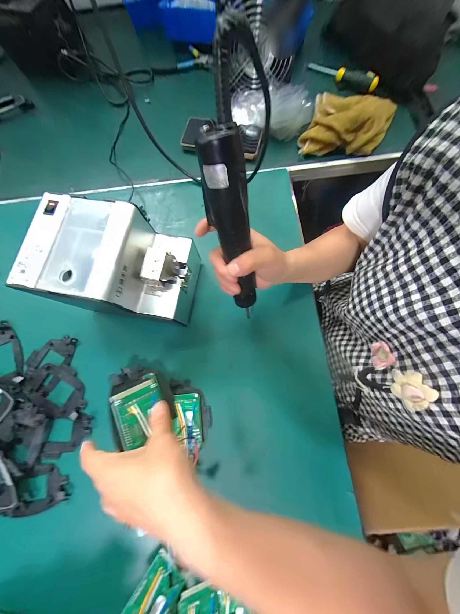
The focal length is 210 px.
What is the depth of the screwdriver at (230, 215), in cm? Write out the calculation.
Edges: (216, 124), (241, 308)
Physical size across the view ≈ 20.5 cm
Apparent size = √((241 - 216)² + (308 - 124)²) = 186 px
Distance from the camera = focal length × physical size / apparent size = 210 × 20.5 / 186 = 23.1 cm
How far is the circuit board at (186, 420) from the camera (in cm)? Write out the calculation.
Edges: (186, 393), (189, 449)
Physical size across the view ≈ 8.6 cm
Apparent size = √((189 - 186)² + (449 - 393)²) = 56 px
Distance from the camera = focal length × physical size / apparent size = 210 × 8.6 / 56 = 32.2 cm
